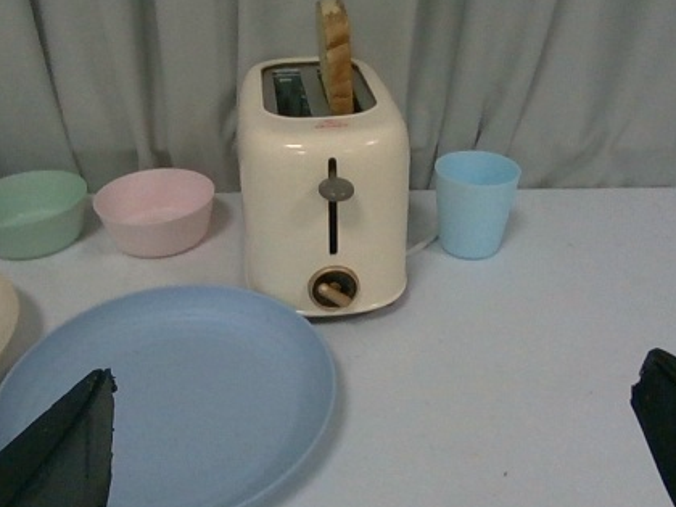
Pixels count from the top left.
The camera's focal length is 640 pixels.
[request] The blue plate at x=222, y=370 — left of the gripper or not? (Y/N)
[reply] Y
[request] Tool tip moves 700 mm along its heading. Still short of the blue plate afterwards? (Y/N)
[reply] N
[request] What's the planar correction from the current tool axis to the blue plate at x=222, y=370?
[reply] 64 mm to the left / 259 mm down
